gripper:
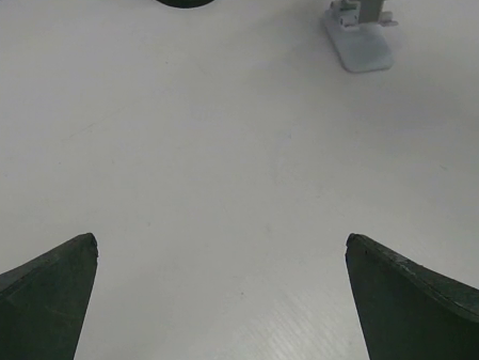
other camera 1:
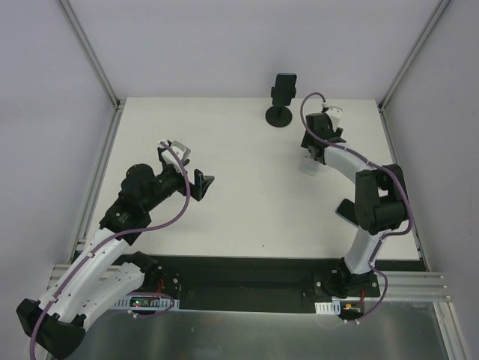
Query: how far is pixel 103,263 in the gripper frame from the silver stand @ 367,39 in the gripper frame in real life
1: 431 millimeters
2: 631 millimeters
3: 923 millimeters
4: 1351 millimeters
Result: 1
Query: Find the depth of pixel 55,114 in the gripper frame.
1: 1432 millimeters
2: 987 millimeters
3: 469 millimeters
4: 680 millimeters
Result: 3
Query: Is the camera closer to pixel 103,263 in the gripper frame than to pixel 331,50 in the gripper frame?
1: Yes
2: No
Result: 1
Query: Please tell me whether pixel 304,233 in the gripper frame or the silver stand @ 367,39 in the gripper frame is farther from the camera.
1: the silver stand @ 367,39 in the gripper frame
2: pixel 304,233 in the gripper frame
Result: 1
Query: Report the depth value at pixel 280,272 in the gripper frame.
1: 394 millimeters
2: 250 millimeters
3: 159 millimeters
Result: 1
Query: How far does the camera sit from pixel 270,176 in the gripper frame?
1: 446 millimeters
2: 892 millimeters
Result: 1
